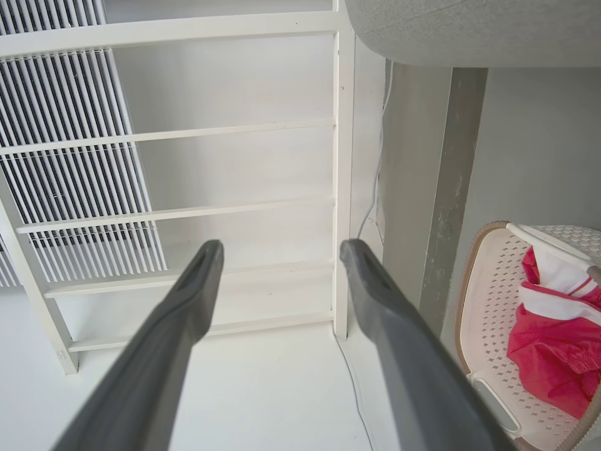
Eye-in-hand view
What's the distance from my viewpoint to the point at (399,146), in millimeters? A rough figure will do.
814 mm.

depth check: the point at (188,155) vs the point at (354,210), which is farther
The point at (354,210).

Is it the point at (42,366) or the point at (588,247) that's closer to the camera?
The point at (588,247).

What's the camera's distance to the point at (278,72), in millimeters? A rough figure will do.
867 mm.

